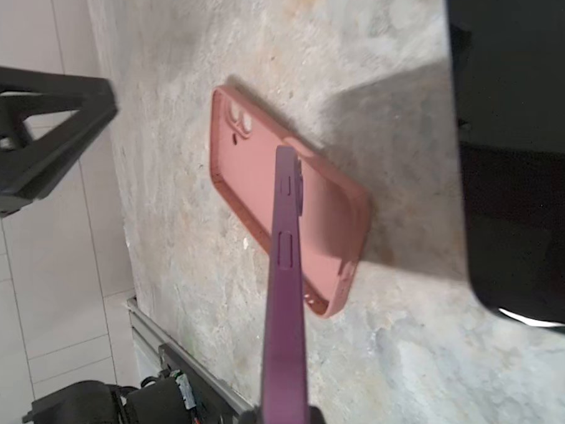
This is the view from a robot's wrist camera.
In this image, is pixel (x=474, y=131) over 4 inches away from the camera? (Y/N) Y
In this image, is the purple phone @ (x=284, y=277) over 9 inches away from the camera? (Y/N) N
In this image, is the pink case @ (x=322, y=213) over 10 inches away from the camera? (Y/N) N
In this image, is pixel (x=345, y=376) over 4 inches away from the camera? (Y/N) Y
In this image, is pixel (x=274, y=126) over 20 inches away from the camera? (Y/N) N
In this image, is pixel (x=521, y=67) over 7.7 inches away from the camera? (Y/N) N
